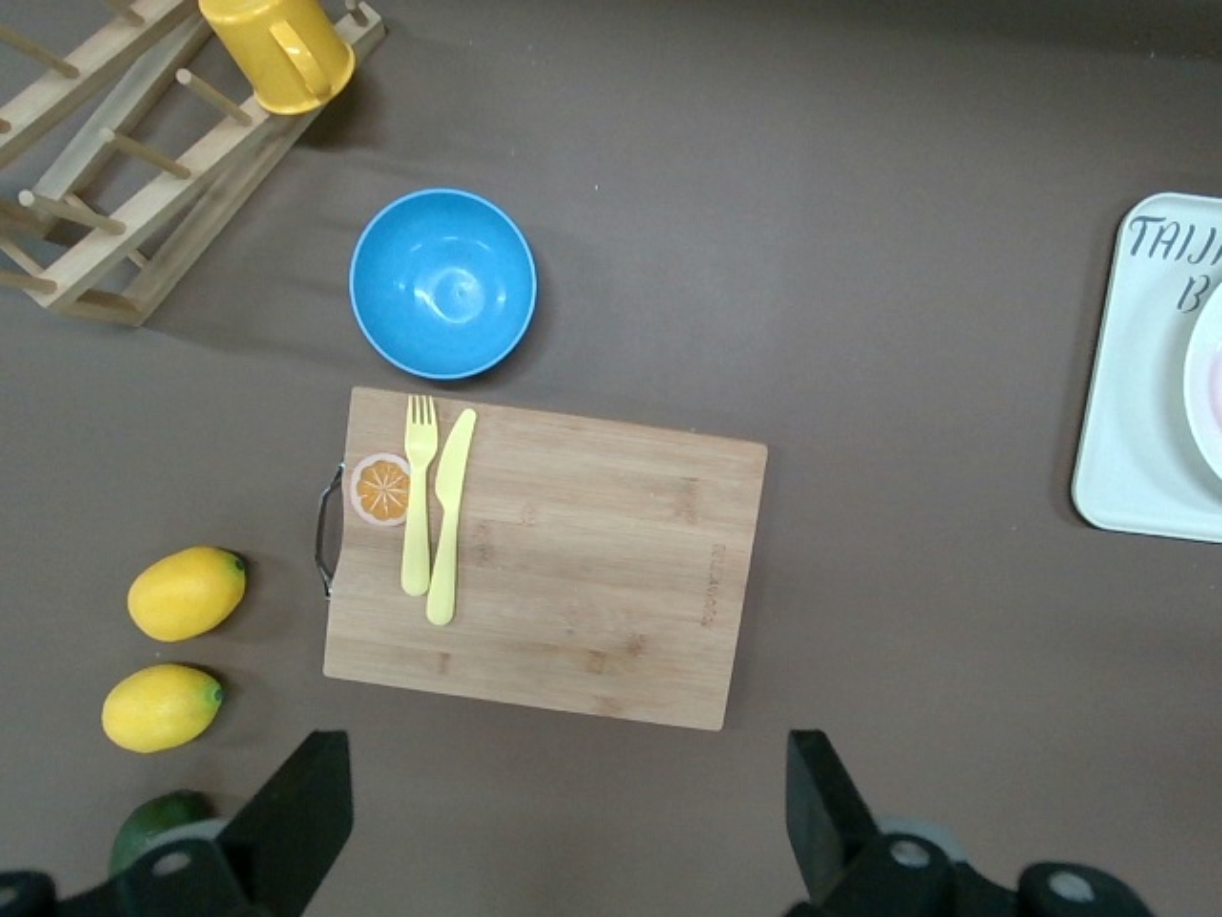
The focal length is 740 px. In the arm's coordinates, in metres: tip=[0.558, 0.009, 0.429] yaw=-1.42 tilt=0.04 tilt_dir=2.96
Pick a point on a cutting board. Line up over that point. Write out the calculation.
Cutting board: pixel (608, 533)
Spot straight below the gripper: (612, 475)
Gap right in the picture ~ -0.004 m
Gap up in the picture ~ -0.047 m
Picture right, in the arm's axes = (cos(yaw), sin(yaw)) = (cos(-1.42), sin(-1.42)) = (0.150, -0.989)
Picture up, in the arm's axes = (-sin(yaw), cos(yaw)) = (0.989, 0.150)
Move = gap right * picture right + gap up * picture up = -0.004 * (0.150, -0.989) + (-0.047) * (0.989, 0.150) = (-0.047, -0.003) m
Target = tip + move = (0.558, 0.009) + (-0.047, -0.003) = (0.511, 0.006) m
Distance to move = sqrt((-0.047)**2 + (-0.003)**2) = 0.047 m
Lined up to begin with (within 0.02 m)? 0.047 >= 0.02, so no
